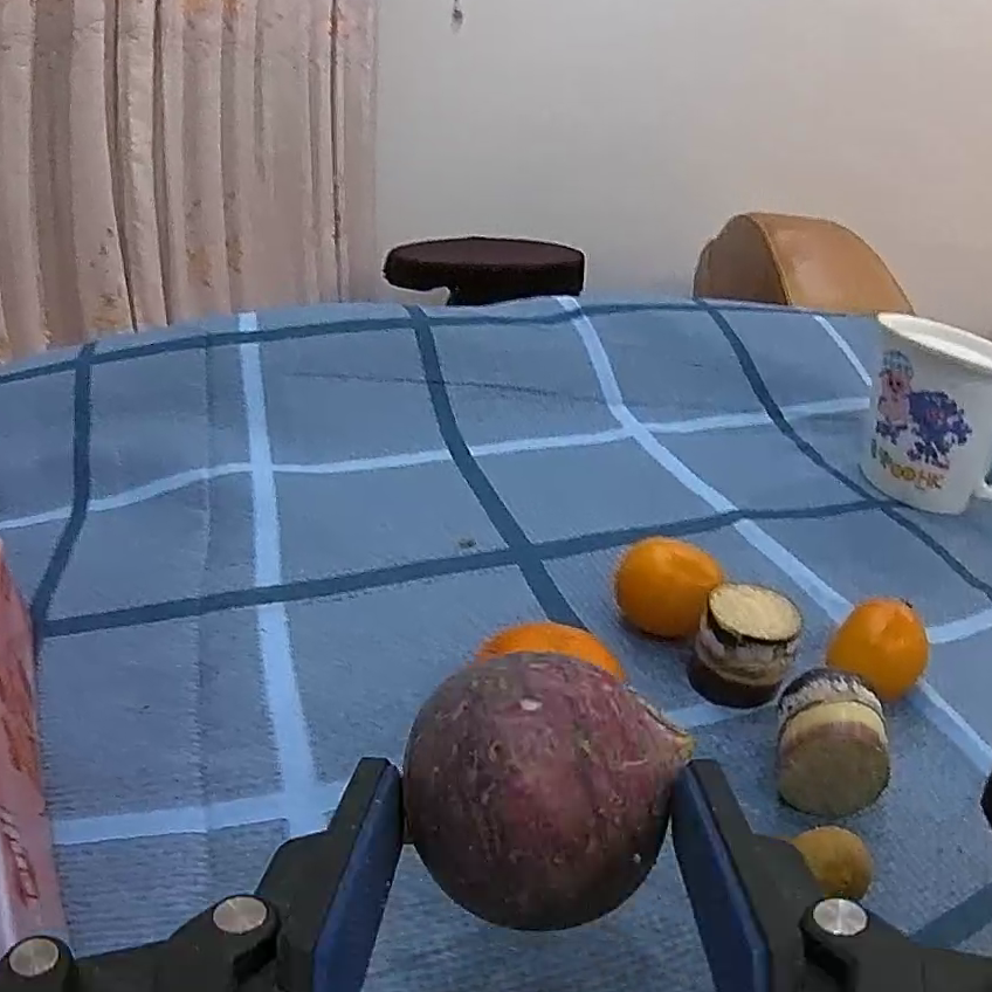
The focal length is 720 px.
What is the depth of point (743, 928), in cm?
7.7
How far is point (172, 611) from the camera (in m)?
0.257
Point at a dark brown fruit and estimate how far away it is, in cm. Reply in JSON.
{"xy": [541, 770], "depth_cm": 10.6}
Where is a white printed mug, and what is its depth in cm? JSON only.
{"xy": [950, 385], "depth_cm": 32.3}
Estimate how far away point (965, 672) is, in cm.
24.7
